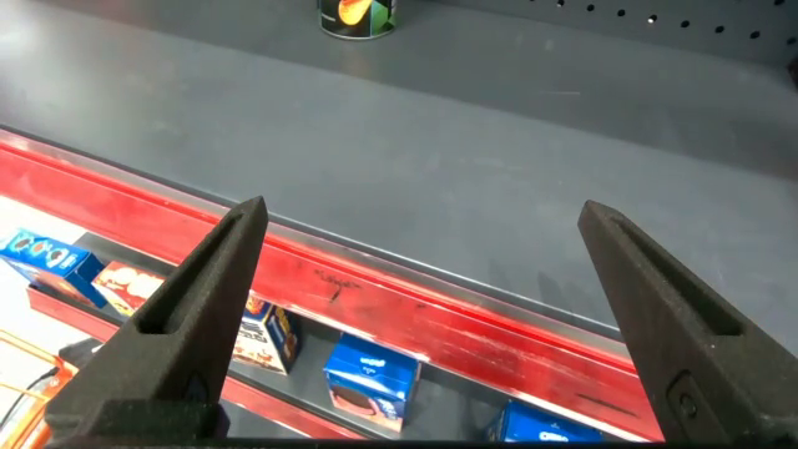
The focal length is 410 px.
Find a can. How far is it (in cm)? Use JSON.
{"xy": [355, 19], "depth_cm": 31.8}
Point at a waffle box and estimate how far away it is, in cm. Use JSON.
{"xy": [54, 263], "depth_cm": 56.2}
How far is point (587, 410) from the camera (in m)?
0.19
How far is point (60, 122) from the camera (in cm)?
25.5
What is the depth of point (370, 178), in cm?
23.3
